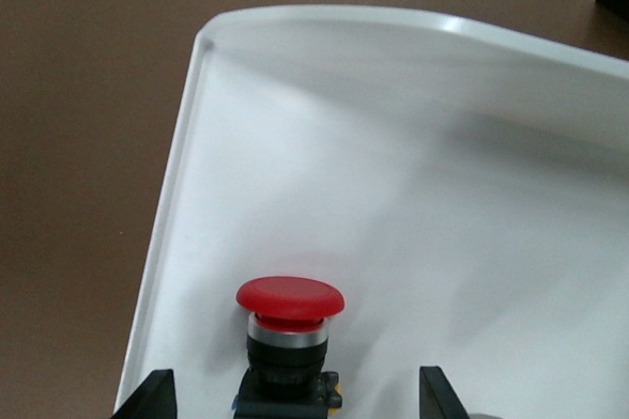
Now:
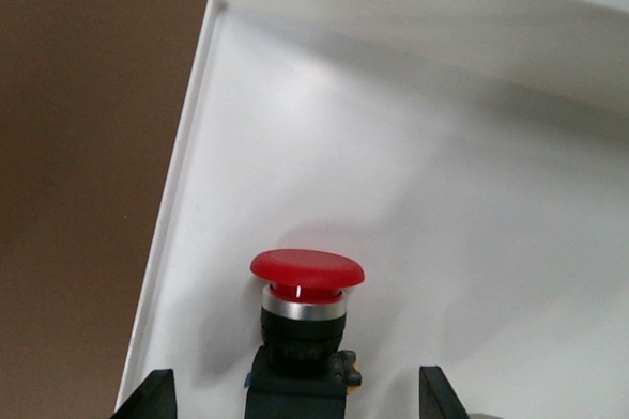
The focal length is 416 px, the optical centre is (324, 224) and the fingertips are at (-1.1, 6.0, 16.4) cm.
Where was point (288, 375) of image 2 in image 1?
[272, 398]
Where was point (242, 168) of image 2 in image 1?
[230, 200]
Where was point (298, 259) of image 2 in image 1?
[282, 289]
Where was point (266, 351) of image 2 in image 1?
[252, 375]
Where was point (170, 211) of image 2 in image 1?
[161, 241]
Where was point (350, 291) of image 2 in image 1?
[331, 317]
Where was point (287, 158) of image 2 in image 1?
[272, 190]
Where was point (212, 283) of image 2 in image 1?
[202, 309]
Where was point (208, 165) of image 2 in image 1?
[197, 197]
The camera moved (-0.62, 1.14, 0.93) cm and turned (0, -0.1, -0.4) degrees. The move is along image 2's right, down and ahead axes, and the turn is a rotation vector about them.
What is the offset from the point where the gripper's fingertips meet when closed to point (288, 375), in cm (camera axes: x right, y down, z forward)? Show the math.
In image 1: (272, 398)
Lens distortion: small
Without the rotation = (272, 398) rotated by (0, 0.1, 0.4) degrees = (272, 398)
Disparity in y = 398 − 375 = 23 px
Pixels from centre = 398 − 224 = 174 px
Depth = (focal length × move down − pixels from centre × move ahead) / disparity = (416 × 1.14 − 174 × 0.93) / 23 = (474.24 − 161.82) / 23 = 312.42 / 23 = 13.6 cm
Right of the camera = (x − centre x) × depth / focal length = (288 − 324) × 13.6 / 416 = -1.2 cm
Down from the camera = (y − centre y) × depth / focal length = (375 − 224) × 13.6 / 416 = 4.9 cm
Offset = (right, down, depth) − fingertips = (-1.2, 4.9, 13.6) − (-1.1, 6.0, 16.4) = (-0.1, -1.1, -2.8) cm
Would closing now pinch that exact spot? maybe
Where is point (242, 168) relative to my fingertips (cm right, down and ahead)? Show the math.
In image 1: (230, 200)
Lens distortion: small
Without the rotation = (230, 200) rotated by (0, 0.1, 0.4) degrees = (231, 199)
Disparity in y = 199 − 168 = 31 px
Pixels from centre = 199 − 224 = -25 px
Depth = (focal length × move down − pixels from centre × move ahead) / disparity = (416 × 1.14 − (-25) × 0.93) / 31 = (474.24 − (-23.25)) / 31 = 497.49 / 31 = 16.0 cm
Right of the camera = (x − centre x) × depth / focal length = (242 − 324) × 16.0 / 416 = -3.2 cm
Down from the camera = (y − centre y) × depth / focal length = (168 − 224) × 16.0 / 416 = -2.2 cm
Offset = (right, down, depth) − fingertips = (-3.2, -2.2, 16.0) − (-1.1, 6.0, 16.4) = (-2.1, -8.2, -0.4) cm
Would closing now pinch that exact spot? no
